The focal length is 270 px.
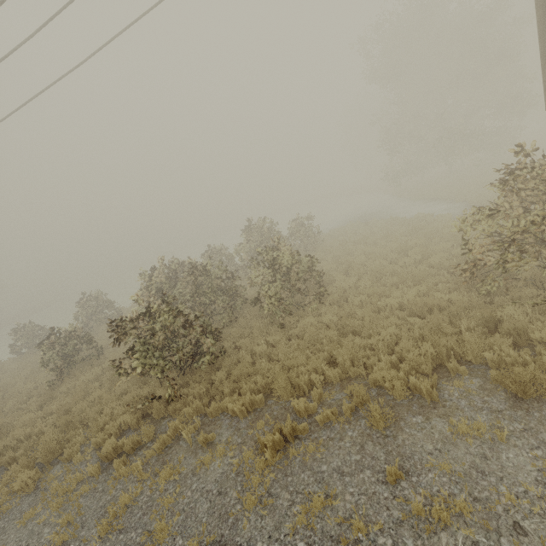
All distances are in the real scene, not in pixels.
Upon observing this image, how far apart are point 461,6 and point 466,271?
91.4 ft

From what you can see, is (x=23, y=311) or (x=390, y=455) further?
(x=23, y=311)

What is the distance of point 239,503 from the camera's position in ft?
15.2

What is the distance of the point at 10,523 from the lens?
5992mm

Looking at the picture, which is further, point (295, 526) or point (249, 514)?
point (249, 514)

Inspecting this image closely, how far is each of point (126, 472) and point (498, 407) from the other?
7.60 metres

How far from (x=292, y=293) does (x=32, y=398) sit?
12.3m

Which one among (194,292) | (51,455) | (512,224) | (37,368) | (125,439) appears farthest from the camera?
(37,368)

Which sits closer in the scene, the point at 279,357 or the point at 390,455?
the point at 390,455

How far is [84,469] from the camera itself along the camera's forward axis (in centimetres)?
677

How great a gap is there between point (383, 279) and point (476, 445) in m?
7.17

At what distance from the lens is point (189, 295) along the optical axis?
11.2m

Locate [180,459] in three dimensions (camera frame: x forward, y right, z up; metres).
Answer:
(6.00, -2.04, -4.10)

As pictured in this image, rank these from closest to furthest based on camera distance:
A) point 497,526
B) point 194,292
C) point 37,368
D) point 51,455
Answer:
point 497,526 → point 51,455 → point 194,292 → point 37,368

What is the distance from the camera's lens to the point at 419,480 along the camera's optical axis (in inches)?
159

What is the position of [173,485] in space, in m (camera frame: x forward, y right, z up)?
(5.45, -1.98, -4.23)

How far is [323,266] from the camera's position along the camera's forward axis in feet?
50.5

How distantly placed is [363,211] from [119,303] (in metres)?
29.5

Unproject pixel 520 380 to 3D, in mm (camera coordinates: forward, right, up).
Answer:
(4512, 4096, -1769)

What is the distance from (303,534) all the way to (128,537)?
10.5ft

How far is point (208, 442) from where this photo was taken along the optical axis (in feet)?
20.3

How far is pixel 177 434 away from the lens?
6789mm
